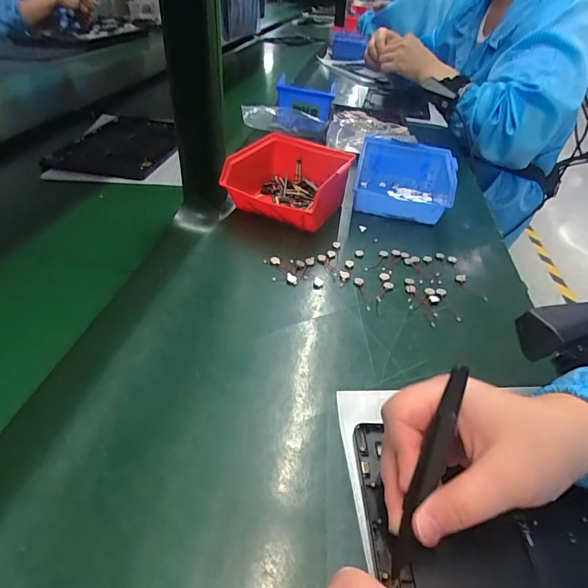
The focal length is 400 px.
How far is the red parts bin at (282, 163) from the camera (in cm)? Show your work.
Opposite edges: (225, 160), (344, 196)
True size across the view ≈ 15.6 cm
Size in the image = √((344 - 225)² + (196 - 160)²) = 124 px
Distance = focal length · true size / size in the image = 400 · 15.6 / 124 = 50.3 cm
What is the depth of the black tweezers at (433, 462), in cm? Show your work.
Opposite edges: (464, 365), (392, 585)
True size across the view ≈ 12.1 cm
Size in the image = √((464 - 392)² + (585 - 365)²) = 231 px
Distance = focal length · true size / size in the image = 400 · 12.1 / 231 = 21.0 cm
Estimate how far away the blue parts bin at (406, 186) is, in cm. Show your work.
Opposite edges: (357, 172), (456, 190)
True size across the view ≈ 13.6 cm
Size in the image = √((456 - 357)² + (190 - 172)²) = 101 px
Distance = focal length · true size / size in the image = 400 · 13.6 / 101 = 53.9 cm
